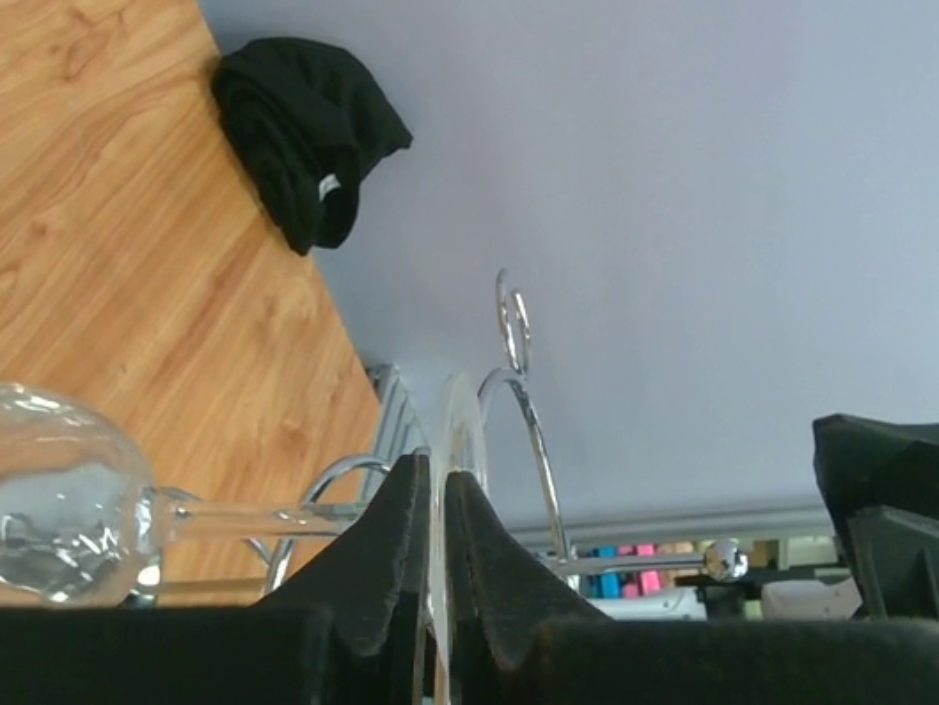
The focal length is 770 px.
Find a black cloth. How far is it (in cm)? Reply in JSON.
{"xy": [311, 125], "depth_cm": 57.2}
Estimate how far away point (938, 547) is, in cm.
31.2
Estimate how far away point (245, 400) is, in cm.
55.3
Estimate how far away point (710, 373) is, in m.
0.813
